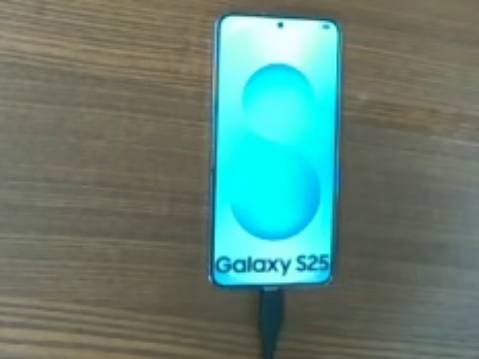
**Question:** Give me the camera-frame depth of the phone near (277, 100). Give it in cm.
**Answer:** 35.8 centimetres

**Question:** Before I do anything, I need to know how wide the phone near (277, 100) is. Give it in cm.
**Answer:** 6.9 centimetres

